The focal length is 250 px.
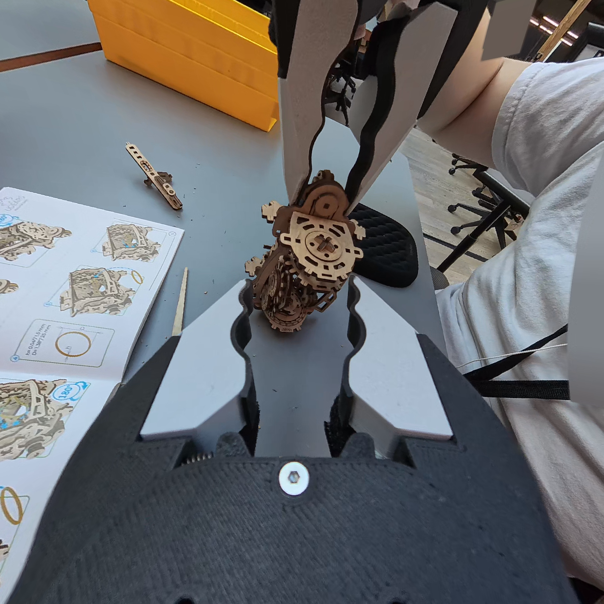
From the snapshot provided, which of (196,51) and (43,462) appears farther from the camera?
(196,51)

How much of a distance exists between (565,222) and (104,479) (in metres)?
0.379

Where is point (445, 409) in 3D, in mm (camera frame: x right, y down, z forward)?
(38, 28, 67)

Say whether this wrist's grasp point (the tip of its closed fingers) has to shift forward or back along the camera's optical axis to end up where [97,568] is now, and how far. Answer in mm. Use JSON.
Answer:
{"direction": "back", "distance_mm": 113}

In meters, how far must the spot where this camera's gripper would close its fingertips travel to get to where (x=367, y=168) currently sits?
0.076

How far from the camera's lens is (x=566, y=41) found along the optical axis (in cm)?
366.9

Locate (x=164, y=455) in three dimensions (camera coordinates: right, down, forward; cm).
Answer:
(-3.1, 3.5, 5.8)

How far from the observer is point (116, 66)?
392 mm

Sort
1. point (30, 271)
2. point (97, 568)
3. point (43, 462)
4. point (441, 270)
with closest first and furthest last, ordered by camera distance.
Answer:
1. point (97, 568)
2. point (43, 462)
3. point (30, 271)
4. point (441, 270)

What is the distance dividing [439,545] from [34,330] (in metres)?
0.223

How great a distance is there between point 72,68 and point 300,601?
57.5 cm

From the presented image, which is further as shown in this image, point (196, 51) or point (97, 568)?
point (196, 51)

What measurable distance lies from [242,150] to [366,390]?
1.331ft

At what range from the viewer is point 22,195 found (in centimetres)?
21.5

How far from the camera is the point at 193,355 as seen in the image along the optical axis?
84mm

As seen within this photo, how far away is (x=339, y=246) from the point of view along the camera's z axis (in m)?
0.159

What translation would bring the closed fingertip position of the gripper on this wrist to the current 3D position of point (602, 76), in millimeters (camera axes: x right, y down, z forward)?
(283, -197, 85)

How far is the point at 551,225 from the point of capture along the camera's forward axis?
0.262 metres

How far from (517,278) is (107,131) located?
49.6cm

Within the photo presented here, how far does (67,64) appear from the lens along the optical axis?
350mm

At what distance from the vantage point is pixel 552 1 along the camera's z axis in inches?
159.72

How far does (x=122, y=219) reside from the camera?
23.4 cm

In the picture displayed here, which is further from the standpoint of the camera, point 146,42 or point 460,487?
point 146,42

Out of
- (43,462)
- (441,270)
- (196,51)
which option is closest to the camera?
(43,462)

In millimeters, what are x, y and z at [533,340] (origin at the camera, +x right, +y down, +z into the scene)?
(223, 37, 244)

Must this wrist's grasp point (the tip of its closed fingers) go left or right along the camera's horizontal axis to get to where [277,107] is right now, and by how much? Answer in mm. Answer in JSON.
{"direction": "left", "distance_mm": 38}

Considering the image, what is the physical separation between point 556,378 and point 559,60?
5566 millimetres
